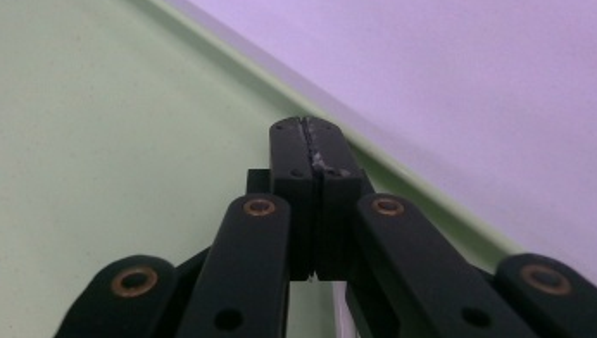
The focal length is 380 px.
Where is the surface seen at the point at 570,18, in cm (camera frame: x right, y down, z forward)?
(8.1, -4.5, 11.5)

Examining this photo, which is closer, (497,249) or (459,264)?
(459,264)

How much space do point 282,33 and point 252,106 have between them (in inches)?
1.20

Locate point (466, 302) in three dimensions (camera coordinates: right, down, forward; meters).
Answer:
(0.023, 0.018, 0.053)

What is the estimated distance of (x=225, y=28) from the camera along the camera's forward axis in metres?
0.133

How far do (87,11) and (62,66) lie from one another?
25 mm

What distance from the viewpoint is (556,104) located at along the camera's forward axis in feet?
0.356

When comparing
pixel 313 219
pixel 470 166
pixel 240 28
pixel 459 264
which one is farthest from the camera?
pixel 240 28

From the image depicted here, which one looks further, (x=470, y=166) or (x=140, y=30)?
(x=140, y=30)

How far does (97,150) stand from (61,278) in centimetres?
4.3

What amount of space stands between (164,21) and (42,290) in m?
0.099

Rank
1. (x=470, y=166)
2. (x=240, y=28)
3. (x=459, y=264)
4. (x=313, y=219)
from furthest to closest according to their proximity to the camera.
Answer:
(x=240, y=28), (x=470, y=166), (x=313, y=219), (x=459, y=264)

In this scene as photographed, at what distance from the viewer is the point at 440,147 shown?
11.0cm

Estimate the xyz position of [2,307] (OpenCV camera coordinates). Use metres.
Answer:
(-0.096, 0.045, 0.117)

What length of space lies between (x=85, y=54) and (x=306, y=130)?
10.0 centimetres

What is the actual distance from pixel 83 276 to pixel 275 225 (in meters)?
0.082

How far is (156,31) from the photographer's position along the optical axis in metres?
0.134

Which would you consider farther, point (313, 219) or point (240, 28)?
point (240, 28)

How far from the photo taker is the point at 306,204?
0.259 feet

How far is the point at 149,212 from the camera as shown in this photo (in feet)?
0.384

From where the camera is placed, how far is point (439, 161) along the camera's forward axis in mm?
109

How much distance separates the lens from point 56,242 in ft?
0.394

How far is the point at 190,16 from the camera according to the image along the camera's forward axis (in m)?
0.128
